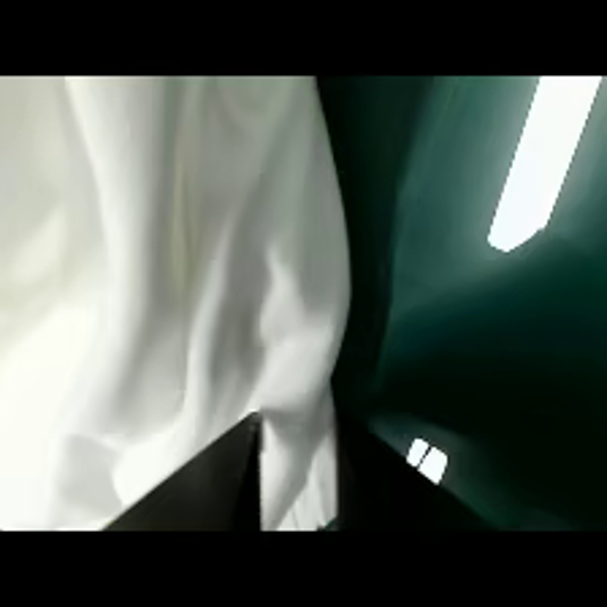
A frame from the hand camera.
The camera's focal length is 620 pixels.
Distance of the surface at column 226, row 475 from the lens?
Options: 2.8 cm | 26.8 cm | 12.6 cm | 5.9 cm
12.6 cm
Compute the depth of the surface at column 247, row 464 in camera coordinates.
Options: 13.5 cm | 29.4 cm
13.5 cm
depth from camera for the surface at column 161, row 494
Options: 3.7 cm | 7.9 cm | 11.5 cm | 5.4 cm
11.5 cm
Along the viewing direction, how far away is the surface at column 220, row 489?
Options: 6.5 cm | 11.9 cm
11.9 cm
